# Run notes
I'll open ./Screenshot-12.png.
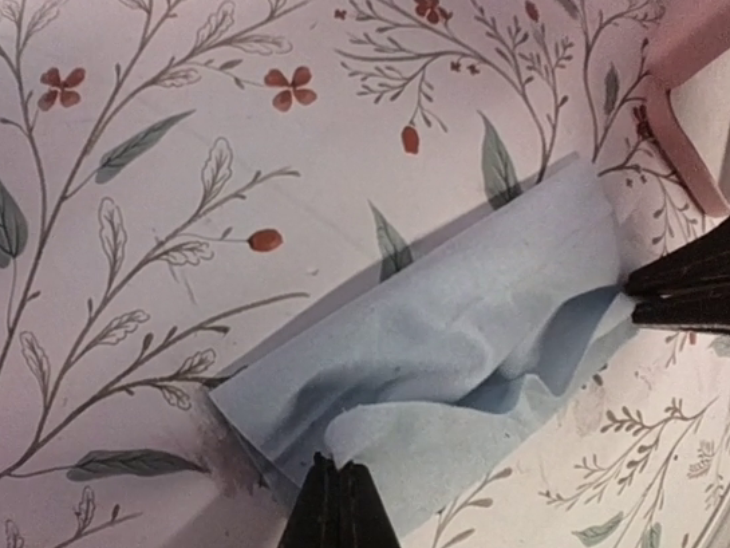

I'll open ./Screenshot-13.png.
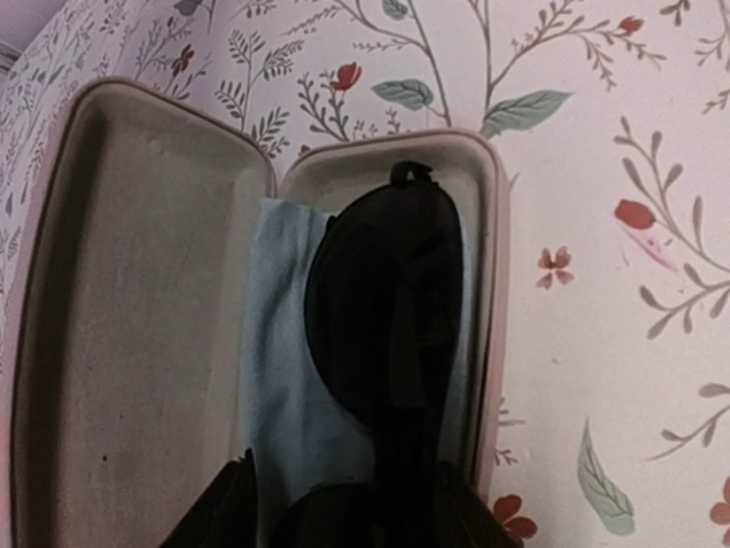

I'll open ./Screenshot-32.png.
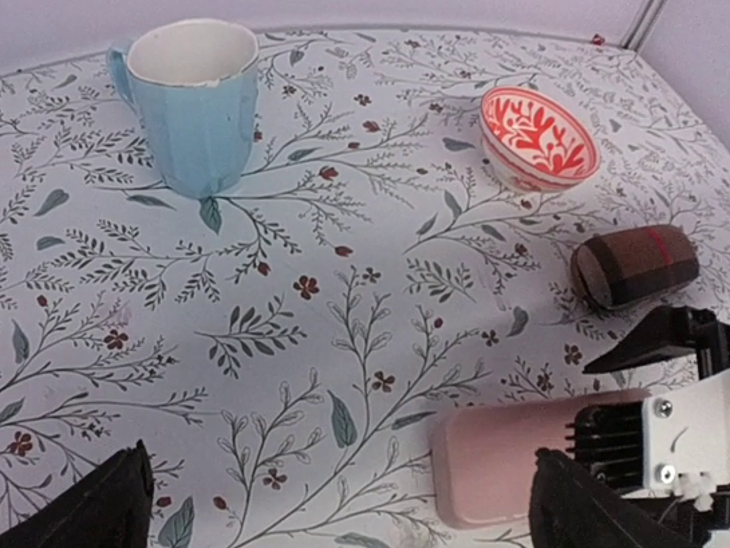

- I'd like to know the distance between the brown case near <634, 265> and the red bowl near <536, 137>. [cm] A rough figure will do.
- About 16 cm
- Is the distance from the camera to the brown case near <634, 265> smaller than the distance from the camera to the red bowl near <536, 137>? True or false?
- True
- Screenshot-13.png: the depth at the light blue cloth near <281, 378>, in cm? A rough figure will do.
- About 12 cm
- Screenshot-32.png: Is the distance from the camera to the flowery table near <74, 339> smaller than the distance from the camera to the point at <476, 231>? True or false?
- True
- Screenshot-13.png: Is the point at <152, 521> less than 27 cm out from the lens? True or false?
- True
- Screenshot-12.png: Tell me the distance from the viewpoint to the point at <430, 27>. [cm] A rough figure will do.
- About 13 cm
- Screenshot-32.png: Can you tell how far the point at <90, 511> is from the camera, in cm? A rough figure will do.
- About 7 cm
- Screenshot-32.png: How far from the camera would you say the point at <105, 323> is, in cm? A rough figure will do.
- About 25 cm
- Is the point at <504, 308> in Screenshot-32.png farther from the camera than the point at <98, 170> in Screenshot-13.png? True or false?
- True
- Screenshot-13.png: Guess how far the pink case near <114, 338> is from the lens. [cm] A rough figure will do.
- About 11 cm
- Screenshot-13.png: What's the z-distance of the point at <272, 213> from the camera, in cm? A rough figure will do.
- About 13 cm
